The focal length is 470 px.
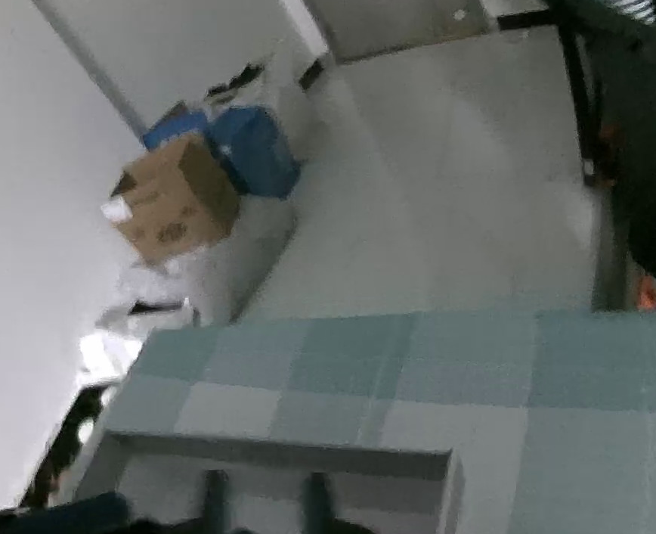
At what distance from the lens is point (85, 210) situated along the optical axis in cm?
107.9

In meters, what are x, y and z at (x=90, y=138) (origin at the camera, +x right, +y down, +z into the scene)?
(-0.612, -0.371, 1.106)

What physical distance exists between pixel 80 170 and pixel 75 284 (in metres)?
0.303

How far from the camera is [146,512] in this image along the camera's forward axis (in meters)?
0.210

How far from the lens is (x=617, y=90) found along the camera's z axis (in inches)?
12.47

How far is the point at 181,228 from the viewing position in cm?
108.7

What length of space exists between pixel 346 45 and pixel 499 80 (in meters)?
1.038

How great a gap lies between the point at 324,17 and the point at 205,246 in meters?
1.710

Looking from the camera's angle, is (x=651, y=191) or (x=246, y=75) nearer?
(x=651, y=191)

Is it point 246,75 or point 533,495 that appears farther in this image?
point 246,75

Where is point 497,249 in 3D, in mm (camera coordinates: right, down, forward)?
(344, -47, 909)

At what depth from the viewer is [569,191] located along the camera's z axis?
0.951 metres

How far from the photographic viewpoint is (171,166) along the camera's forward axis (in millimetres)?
1006

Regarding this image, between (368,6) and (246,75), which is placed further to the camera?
(368,6)

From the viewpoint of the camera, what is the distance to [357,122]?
1659 mm

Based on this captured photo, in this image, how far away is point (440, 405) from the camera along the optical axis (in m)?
0.225

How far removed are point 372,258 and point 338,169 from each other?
48.6 centimetres
